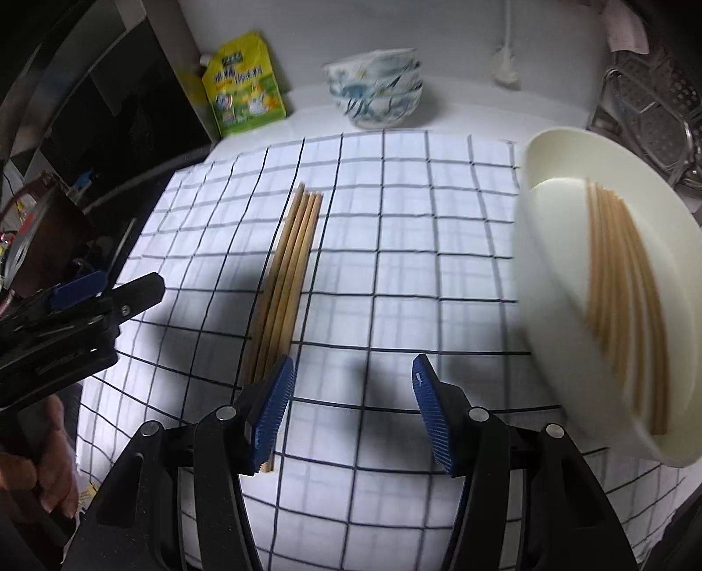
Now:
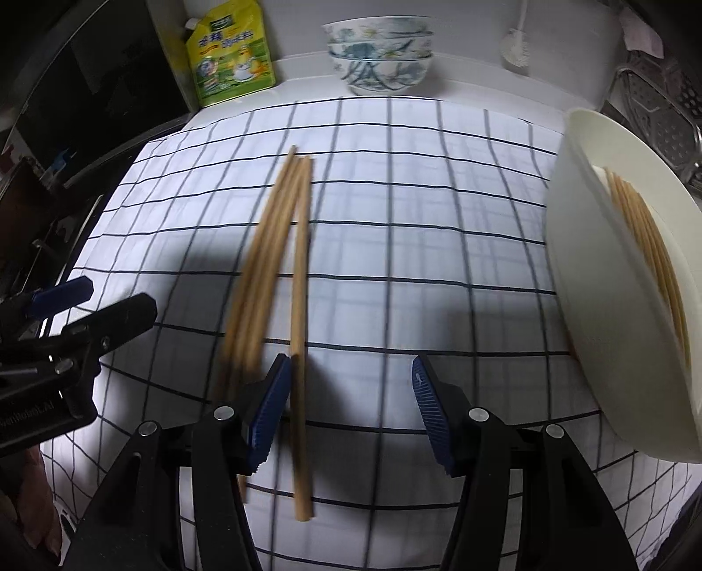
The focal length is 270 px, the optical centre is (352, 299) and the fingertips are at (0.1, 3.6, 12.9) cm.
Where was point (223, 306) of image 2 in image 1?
[249, 317]
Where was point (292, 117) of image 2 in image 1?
[302, 154]
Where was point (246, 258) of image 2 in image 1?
[267, 280]
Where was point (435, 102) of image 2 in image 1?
[423, 133]
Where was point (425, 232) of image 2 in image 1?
[405, 255]
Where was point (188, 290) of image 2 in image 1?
[222, 305]
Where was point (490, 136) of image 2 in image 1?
[473, 161]
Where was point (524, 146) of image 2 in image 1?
[505, 166]
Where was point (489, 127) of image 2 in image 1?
[472, 152]
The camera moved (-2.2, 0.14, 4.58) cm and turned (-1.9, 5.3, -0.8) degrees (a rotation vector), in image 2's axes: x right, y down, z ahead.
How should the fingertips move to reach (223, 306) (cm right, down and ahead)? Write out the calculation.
Same point in image 1: (249, 317)
Lens distortion: small
Corrected for the turn = (249, 317) rotated by (1.9, -5.3, 0.8) degrees = (219, 307)
Shift in x = 219 − 223 = -4 px, too small to triangulate
Depth ≈ 14.5 cm
Right of the camera ≈ -7.6 cm
Down from the camera ≈ 0.4 cm
From the fingertips = (right, down, depth) − fingertips = (-7.6, 0.4, 14.5) − (0.1, 3.6, 12.9) = (-7.7, -3.2, 1.6) cm
Between the fingers? no
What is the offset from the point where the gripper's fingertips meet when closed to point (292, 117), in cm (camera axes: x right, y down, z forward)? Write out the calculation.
Same point in image 1: (302, 154)
Lens distortion: too large to triangulate
Depth ≈ 21.3 cm
Right of the camera ≈ -5.8 cm
Down from the camera ≈ -17.6 cm
From the fingertips = (right, down, depth) − fingertips = (-5.8, -17.6, 21.3) − (0.1, 3.6, 12.9) = (-5.9, -21.2, 8.4) cm
Between the fingers? no
